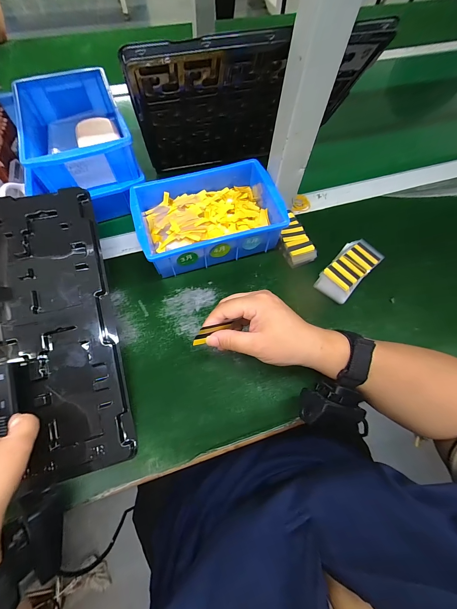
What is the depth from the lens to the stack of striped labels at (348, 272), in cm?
36.5
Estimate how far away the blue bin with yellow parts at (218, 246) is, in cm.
38.0
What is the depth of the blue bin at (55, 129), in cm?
37.9
